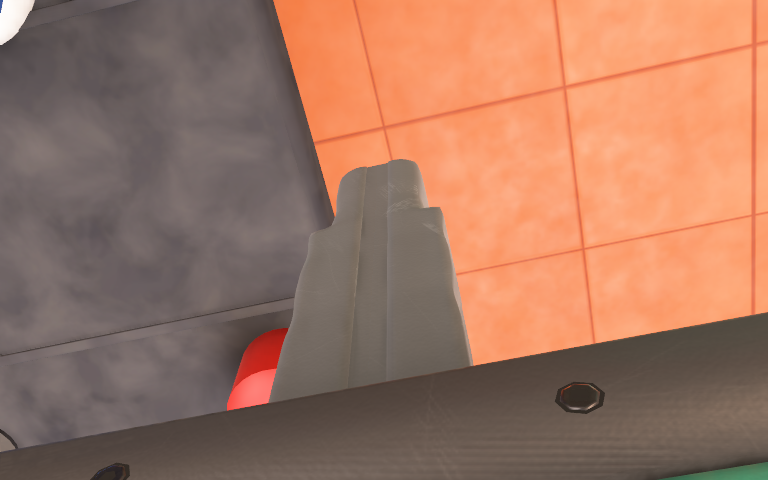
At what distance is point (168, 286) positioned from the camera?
432 mm

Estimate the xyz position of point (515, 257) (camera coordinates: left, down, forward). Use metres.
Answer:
(-0.239, 0.032, 1.228)

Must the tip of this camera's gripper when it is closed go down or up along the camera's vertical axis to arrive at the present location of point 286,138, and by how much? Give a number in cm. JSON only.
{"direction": "up", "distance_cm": 4.9}

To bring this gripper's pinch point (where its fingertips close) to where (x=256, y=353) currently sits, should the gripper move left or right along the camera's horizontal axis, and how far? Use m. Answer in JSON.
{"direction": "left", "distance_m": 0.082}

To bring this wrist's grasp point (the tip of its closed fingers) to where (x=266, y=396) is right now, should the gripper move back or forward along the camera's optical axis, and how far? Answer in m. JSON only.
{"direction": "forward", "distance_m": 0.218}

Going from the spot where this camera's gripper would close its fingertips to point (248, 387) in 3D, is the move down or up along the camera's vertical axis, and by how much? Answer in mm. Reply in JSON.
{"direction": "down", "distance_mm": 98}

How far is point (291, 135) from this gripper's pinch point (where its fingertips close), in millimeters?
220

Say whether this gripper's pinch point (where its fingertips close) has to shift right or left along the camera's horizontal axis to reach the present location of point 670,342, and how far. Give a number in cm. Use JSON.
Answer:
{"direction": "right", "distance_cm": 2.9}

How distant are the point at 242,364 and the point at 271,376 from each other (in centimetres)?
3.7

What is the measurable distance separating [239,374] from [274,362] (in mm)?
28

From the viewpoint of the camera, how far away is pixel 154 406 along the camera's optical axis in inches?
18.63

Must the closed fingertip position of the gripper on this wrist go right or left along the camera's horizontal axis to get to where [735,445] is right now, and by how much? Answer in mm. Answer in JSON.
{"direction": "right", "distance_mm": 29}

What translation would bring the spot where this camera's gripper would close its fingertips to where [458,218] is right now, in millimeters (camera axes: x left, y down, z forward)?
(-131, -28, 1010)

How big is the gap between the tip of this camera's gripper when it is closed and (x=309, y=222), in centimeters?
23.3

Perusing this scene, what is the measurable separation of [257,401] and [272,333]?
0.051m

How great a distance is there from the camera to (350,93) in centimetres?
110.1

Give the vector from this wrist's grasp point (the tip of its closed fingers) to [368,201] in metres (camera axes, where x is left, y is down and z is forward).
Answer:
(0.005, 0.001, -0.028)

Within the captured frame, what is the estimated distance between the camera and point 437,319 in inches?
4.14

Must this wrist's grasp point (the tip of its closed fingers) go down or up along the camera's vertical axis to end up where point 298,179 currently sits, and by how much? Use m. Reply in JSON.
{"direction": "up", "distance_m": 0.026}

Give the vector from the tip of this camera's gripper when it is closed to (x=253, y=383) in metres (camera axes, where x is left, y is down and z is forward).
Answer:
(0.079, 0.096, 0.219)
